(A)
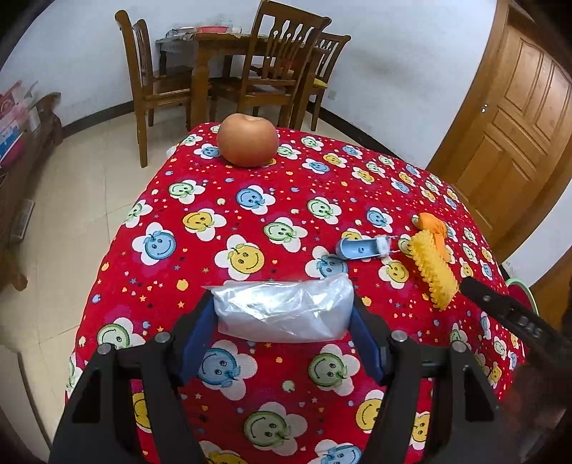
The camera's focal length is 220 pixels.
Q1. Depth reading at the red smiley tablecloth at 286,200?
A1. 23.0 cm

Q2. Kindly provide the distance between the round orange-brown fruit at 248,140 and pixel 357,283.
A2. 18.7 cm

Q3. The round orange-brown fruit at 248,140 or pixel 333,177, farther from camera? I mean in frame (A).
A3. pixel 333,177

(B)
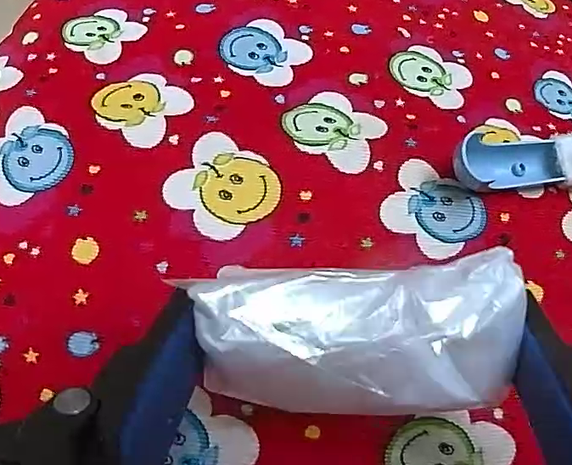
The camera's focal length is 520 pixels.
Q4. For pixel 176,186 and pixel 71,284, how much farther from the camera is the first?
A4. 2.3 cm

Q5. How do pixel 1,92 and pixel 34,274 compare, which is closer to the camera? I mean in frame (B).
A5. pixel 34,274

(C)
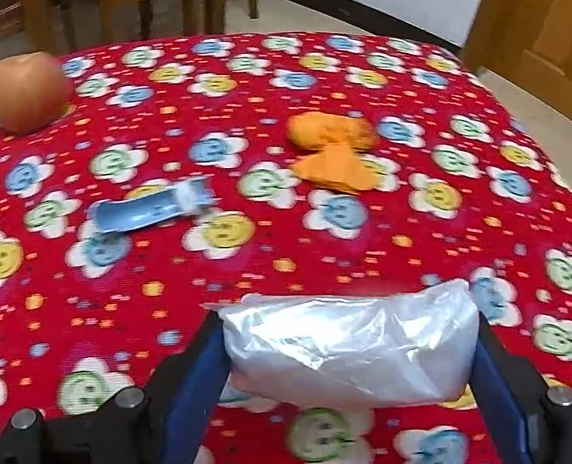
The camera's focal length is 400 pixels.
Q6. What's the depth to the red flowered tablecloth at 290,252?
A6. 22.5 cm

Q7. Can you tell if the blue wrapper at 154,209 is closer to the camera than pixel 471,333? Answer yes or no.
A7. no

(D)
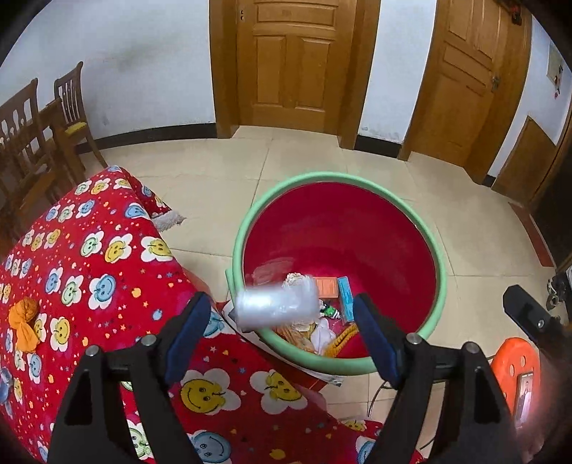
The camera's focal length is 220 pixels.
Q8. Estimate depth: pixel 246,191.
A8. 110.7 cm

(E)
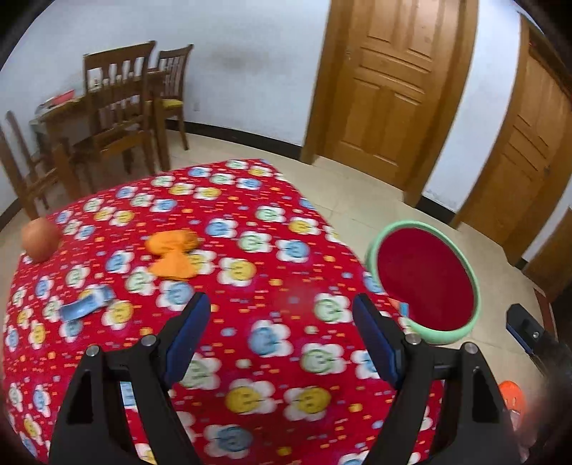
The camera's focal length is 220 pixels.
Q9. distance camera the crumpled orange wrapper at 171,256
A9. 21.7 cm

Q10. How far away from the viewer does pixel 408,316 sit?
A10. 47.4 cm

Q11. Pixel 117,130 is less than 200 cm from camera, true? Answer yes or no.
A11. yes

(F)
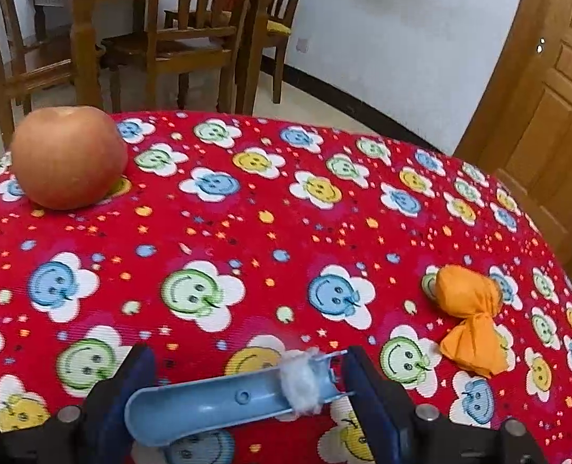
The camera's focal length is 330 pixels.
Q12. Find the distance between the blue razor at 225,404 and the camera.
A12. 9.4 cm

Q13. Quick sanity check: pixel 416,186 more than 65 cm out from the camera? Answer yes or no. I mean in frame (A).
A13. no

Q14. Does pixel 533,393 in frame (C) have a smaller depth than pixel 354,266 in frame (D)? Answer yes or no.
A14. yes

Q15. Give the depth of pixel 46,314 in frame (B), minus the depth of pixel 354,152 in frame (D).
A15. -128.8 cm

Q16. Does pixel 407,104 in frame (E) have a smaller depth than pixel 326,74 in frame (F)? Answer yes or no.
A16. yes

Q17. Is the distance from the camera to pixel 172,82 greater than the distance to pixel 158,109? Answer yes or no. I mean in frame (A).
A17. no

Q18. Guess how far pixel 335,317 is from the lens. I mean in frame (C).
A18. 10.3 cm

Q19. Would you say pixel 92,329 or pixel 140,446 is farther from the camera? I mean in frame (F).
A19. pixel 92,329

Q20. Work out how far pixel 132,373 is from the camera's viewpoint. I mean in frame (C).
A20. 17.5 cm

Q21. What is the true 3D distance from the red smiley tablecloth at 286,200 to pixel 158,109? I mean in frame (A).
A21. 217.7 cm

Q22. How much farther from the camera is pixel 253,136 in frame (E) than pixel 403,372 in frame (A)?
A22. 167.2 cm

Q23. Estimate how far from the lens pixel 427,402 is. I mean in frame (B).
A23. 10.2 cm

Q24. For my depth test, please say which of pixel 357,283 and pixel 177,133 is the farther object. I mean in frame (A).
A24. pixel 177,133

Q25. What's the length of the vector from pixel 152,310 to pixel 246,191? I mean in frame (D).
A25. 100.6 cm

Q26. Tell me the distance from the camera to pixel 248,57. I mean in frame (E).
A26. 127.2 cm

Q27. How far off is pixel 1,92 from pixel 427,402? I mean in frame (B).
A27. 18.7 cm

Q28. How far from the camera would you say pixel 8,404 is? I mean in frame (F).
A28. 8.4 cm

